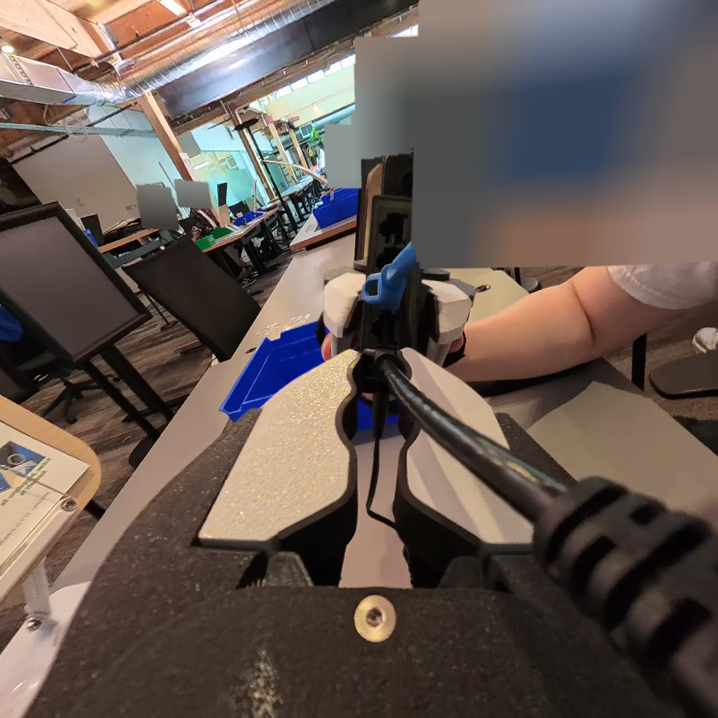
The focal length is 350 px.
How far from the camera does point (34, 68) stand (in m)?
4.082

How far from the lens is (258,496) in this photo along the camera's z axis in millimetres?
71

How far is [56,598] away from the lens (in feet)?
1.401

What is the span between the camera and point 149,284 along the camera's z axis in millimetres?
1189

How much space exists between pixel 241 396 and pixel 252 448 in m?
0.462

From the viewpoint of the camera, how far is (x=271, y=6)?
14.769 ft

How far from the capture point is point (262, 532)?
64mm

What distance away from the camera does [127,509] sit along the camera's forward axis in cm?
53.8

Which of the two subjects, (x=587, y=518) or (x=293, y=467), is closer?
(x=587, y=518)

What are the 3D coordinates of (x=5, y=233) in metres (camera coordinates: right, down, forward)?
(-0.716, -0.250, 0.770)

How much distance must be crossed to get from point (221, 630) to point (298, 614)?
1.0 centimetres

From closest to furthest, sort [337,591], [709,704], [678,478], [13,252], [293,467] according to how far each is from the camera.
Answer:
1. [709,704]
2. [337,591]
3. [293,467]
4. [678,478]
5. [13,252]

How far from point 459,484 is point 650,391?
4.978 feet

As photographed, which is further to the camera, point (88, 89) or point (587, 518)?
point (88, 89)

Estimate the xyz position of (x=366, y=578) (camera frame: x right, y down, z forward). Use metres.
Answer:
(0.008, 0.203, 0.309)

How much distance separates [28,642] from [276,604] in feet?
1.812

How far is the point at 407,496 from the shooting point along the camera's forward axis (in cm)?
7.0

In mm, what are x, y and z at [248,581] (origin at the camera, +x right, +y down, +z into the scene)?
(-19, 38, 58)

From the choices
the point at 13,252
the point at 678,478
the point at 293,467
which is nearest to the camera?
the point at 293,467

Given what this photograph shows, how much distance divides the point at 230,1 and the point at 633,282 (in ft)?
20.505

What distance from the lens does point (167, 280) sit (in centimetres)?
126.0

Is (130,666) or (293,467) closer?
(130,666)

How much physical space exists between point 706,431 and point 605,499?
1.931 feet
